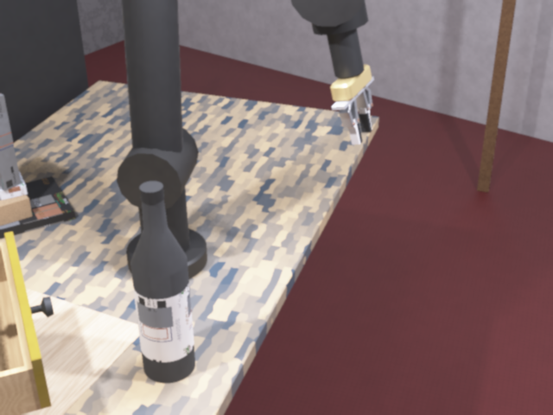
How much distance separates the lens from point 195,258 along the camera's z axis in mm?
1373

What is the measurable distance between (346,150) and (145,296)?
0.805 m

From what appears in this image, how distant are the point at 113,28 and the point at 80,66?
3.011 m

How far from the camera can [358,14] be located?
44.64 inches

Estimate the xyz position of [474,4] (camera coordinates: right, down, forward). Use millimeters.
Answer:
(916, -936, 3766)

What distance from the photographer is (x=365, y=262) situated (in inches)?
118.00

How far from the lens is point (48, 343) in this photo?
1.239m

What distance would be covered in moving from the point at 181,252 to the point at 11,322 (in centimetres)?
24.8

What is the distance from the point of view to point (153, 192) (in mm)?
1029

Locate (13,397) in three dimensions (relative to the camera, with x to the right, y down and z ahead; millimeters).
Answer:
(-303, 219, 940)

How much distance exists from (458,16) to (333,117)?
215.0 cm

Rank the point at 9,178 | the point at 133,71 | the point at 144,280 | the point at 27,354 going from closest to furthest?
1. the point at 27,354
2. the point at 144,280
3. the point at 133,71
4. the point at 9,178

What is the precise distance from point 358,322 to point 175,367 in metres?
1.607

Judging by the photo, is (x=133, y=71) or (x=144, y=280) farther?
(x=133, y=71)

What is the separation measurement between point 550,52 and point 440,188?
836 mm

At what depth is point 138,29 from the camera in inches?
45.95

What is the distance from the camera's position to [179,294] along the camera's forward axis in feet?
3.599

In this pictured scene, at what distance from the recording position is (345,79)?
3.875ft

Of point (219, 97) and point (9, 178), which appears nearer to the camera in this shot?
point (9, 178)

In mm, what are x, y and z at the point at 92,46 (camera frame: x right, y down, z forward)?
(-1110, -970, 4905)

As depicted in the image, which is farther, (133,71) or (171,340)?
(133,71)

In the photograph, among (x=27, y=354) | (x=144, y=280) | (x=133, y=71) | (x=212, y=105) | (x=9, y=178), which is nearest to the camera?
(x=27, y=354)

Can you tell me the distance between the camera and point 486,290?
2841 millimetres
